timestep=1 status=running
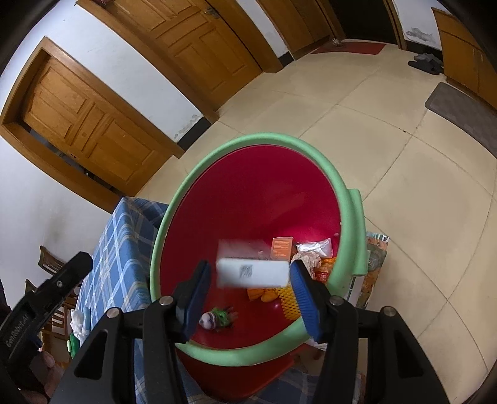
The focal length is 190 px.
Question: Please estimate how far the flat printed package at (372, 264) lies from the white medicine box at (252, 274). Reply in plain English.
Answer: Straight line: 29.9 cm.

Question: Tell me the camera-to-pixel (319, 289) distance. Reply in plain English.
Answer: Its depth is about 8.3 cm.

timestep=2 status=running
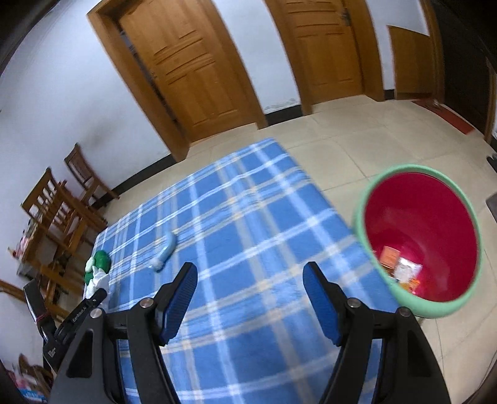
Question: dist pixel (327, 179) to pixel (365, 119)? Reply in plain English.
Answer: Roughly 84.3 cm in a straight line.

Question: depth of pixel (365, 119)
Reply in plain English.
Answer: I'd estimate 124.3 cm.

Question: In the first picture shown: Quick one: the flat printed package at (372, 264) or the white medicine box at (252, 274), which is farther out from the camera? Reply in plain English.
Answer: The flat printed package.

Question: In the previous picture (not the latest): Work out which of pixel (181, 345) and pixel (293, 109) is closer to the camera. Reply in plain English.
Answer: Pixel (181, 345) is closer to the camera.

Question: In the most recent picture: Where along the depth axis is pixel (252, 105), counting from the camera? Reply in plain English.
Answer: Depth: 147.8 cm.

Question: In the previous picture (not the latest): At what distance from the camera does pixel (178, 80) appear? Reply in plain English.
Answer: 122.0 cm.

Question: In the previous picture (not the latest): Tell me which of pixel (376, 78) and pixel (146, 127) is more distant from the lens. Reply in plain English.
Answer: Looks like pixel (146, 127).

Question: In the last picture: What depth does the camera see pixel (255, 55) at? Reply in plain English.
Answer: Looks like 112.1 cm.

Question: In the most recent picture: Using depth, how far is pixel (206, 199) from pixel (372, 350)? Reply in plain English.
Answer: Best guess: 32.9 cm.

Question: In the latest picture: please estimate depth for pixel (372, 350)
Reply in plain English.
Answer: 11.3 cm, roughly.

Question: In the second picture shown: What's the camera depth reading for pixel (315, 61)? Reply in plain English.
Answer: Around 130.2 cm.

